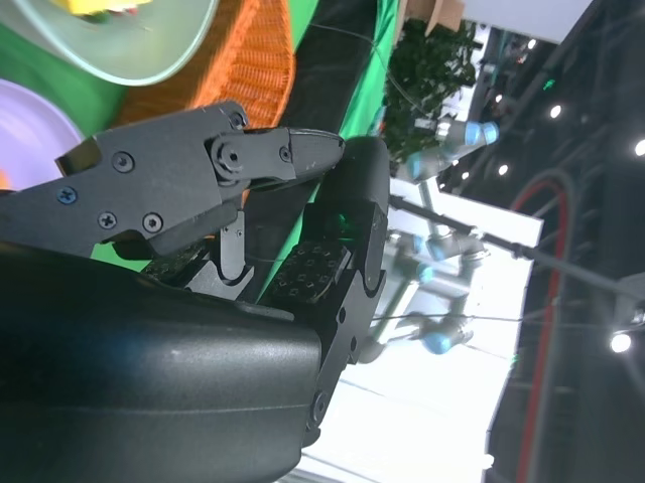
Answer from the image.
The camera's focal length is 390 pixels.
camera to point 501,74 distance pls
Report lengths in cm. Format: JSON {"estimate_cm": 533.2}
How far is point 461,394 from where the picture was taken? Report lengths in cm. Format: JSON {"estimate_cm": 196.8}
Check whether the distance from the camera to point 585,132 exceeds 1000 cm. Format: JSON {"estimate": false}
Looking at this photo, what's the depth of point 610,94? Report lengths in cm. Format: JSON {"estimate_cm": 412.2}
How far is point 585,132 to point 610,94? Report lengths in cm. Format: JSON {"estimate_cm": 45.8}
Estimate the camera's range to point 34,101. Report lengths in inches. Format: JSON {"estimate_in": 10.1}
